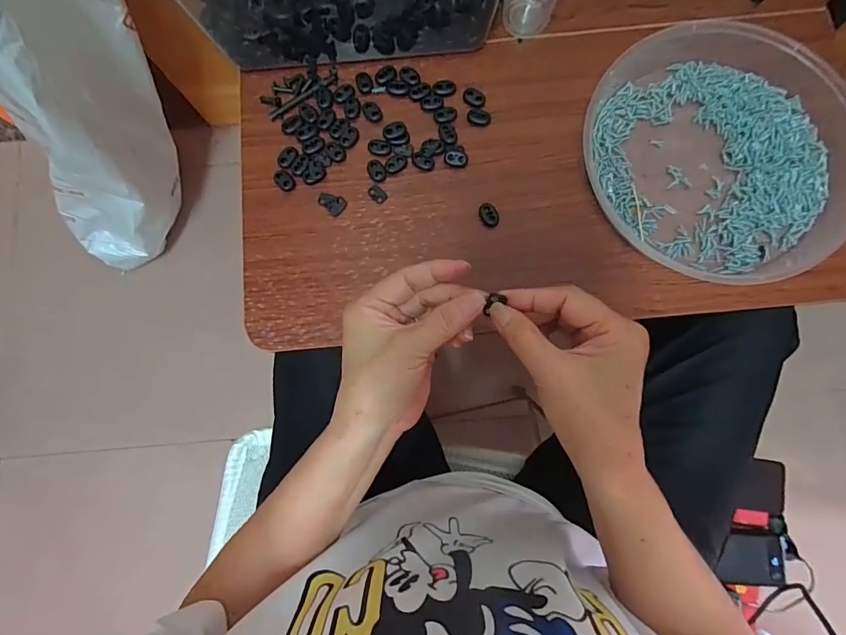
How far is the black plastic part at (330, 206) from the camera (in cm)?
41.1
